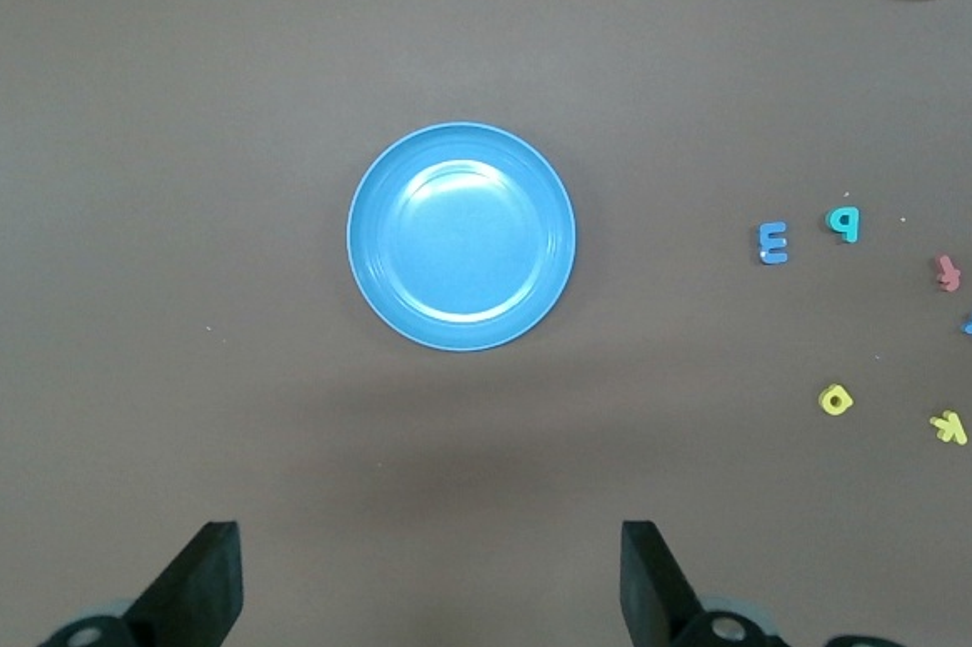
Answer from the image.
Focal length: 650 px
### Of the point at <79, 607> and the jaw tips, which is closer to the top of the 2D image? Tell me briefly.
The jaw tips are closer to the top edge than the point at <79, 607>.

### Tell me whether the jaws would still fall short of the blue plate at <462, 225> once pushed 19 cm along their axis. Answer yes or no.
yes

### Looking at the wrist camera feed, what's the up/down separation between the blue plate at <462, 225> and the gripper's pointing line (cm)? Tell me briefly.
Estimate: 8.5 cm up.

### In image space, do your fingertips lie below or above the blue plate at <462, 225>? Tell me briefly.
The fingertips appear below the blue plate at <462, 225> in the camera image.

